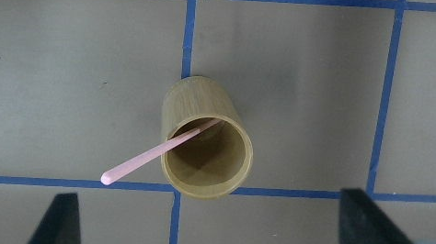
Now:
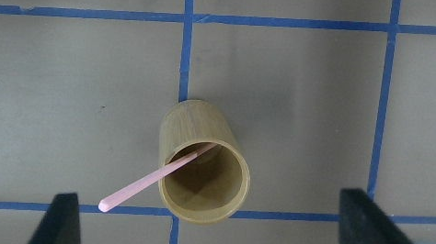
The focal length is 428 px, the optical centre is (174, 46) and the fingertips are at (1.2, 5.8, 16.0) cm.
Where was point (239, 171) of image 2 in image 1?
[242, 148]
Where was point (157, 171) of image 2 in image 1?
[160, 146]
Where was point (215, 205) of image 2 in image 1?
[217, 180]
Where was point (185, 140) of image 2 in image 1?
[188, 116]
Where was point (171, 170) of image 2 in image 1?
[174, 145]
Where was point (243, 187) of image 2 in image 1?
[245, 164]
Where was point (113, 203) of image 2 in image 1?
[115, 176]
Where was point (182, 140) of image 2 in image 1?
[185, 116]
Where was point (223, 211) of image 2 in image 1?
[225, 187]
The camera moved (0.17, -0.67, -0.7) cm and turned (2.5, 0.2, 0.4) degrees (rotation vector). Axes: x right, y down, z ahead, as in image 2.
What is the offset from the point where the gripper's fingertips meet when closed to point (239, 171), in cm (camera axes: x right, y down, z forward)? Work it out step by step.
In image 1: (242, 148)
Lens distortion: small
With the camera's turn undone = (242, 148) rotated by (-2.5, -0.2, -0.4) degrees = (242, 167)
Parallax in y = 167 - 171 = -4 px, too small to triangulate
Depth ≈ 40.6 cm
Right of the camera = (x - centre x) × depth / focal length = (239 - 174) × 40.6 / 428 = 6.2 cm
Down from the camera = (y - centre y) × depth / focal length = (171 - 46) × 40.6 / 428 = 11.9 cm
Offset = (right, down, depth) - fingertips = (6.2, 11.9, 40.6) - (1.2, 5.8, 16.0) = (5.0, 6.1, 24.6) cm
Between the fingers? no
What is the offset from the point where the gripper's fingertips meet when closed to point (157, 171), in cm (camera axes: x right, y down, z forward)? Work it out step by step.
In image 1: (160, 146)
Lens distortion: small
With the camera's turn undone = (160, 146) rotated by (-2.5, -0.2, -0.4) degrees = (159, 166)
Parallax in y = 166 - 171 = -5 px, too small to triangulate
Depth ≈ 36.0 cm
Right of the camera = (x - centre x) × depth / focal length = (157 - 174) × 36.0 / 428 = -1.4 cm
Down from the camera = (y - centre y) × depth / focal length = (171 - 46) × 36.0 / 428 = 10.5 cm
Offset = (right, down, depth) - fingertips = (-1.4, 10.5, 36.0) - (1.2, 5.8, 16.0) = (-2.6, 4.7, 20.0) cm
Between the fingers? no
